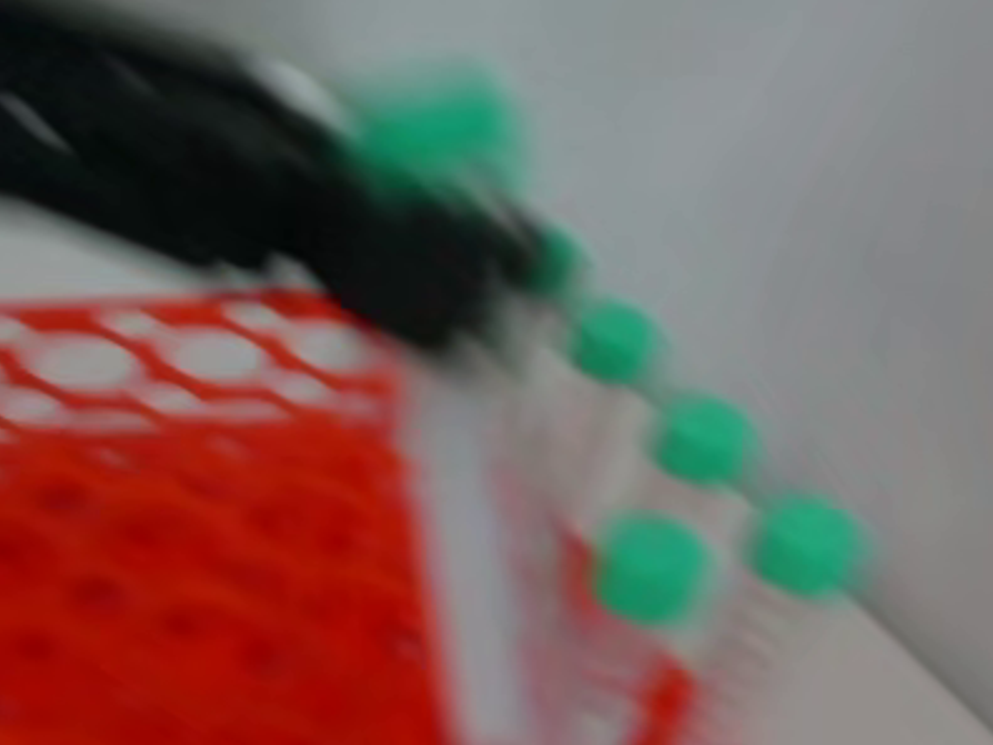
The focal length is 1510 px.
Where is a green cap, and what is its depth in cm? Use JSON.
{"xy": [808, 548], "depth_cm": 28.4}
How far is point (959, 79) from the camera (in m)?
0.434
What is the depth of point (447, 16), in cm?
64.5
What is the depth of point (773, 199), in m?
0.500
